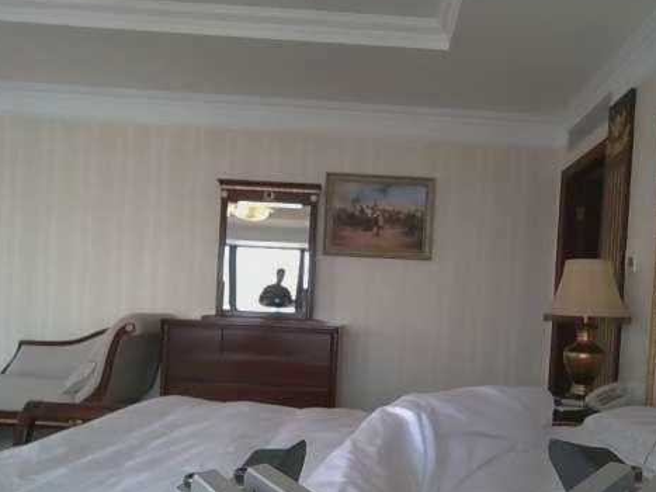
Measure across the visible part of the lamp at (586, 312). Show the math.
Real size ~ 55.2 cm
Opposite edges: (570, 261), (602, 364)
Size in the image = sqrt((602 - 570)**2 + (364 - 261)**2) = 108 px
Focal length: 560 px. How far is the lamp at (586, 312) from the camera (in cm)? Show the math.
Distance = focal length * real size / size in the image = 560 * 55.2 / 108 = 286.2 cm
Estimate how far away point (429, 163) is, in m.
4.097
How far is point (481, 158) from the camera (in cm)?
411.0
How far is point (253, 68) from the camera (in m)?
3.506
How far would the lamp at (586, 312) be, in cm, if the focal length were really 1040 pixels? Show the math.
Distance = focal length * real size / size in the image = 1040 * 55.2 / 108 = 531.6 cm
